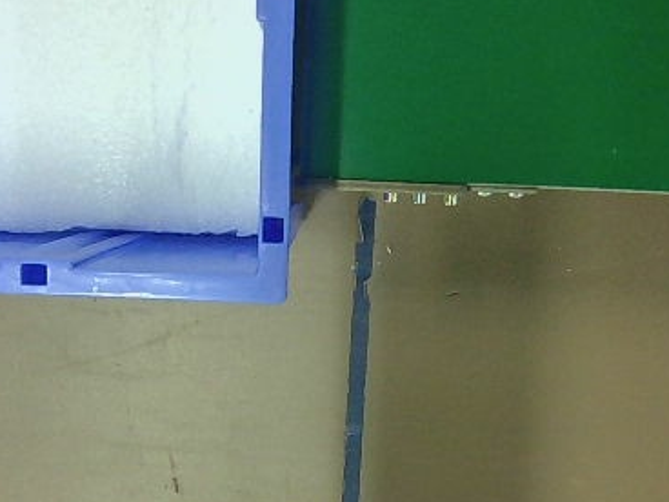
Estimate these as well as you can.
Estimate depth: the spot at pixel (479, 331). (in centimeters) 47.6 cm
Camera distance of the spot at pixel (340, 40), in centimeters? 38.9 cm
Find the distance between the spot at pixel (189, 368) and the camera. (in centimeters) 47.8 cm
